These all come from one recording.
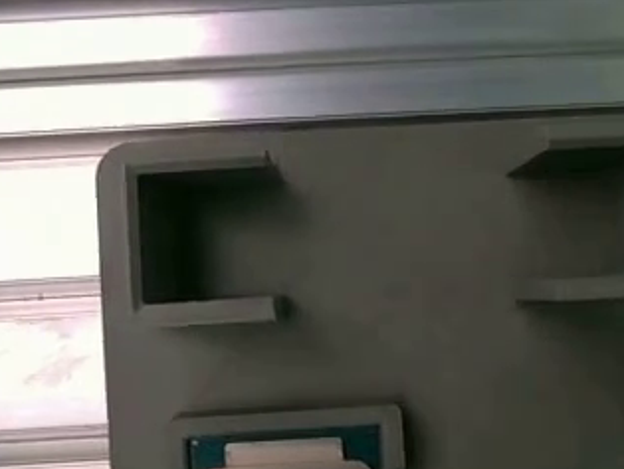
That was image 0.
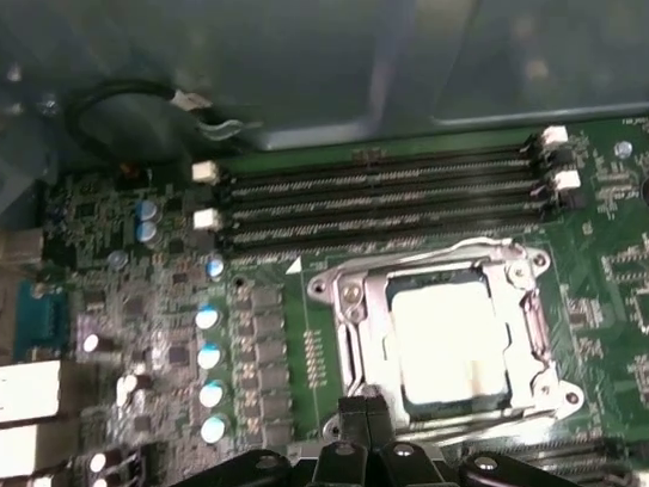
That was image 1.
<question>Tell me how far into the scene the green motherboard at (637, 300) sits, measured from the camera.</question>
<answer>That's 20 cm.</answer>
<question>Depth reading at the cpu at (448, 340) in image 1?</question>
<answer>Estimated at 18 cm.</answer>
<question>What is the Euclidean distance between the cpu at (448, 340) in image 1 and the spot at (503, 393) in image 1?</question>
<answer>Straight line: 3 cm.</answer>
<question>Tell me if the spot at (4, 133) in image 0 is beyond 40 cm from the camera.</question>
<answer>no</answer>
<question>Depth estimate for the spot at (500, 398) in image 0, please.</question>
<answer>The camera is 20 cm from the spot at (500, 398) in image 0.</answer>
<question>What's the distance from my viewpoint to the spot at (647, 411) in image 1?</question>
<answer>Estimated at 19 cm.</answer>
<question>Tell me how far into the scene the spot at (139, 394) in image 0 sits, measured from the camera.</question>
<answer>I'd estimate 21 cm.</answer>
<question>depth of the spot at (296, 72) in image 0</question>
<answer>22 cm.</answer>
